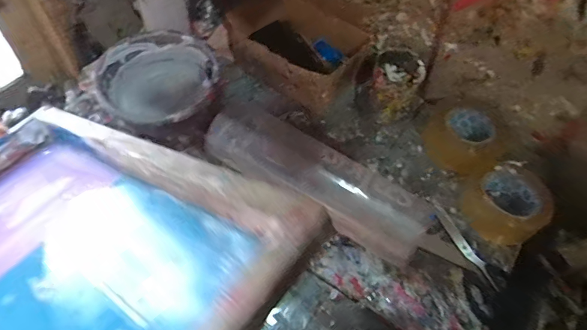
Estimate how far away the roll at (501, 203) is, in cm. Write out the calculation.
Edge pixels: (473, 229), (540, 179)
Actual size ≈ 12.5 cm
Apparent size = √((540 − 473)² + (229 − 179)²) = 84 px
Focal length ≈ 420 px
Distance = focal length × actual size ÷ apparent size = 420 × 12.5 ÷ 84 = 62.5 cm
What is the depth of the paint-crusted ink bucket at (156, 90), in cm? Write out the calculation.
Edge pixels: (92, 90), (220, 90)
Actual size ≈ 21.6 cm
Apparent size = 220 − 92 = 128 px
Distance = focal length × actual size ÷ apparent size = 420 × 21.6 ÷ 128 = 70.9 cm
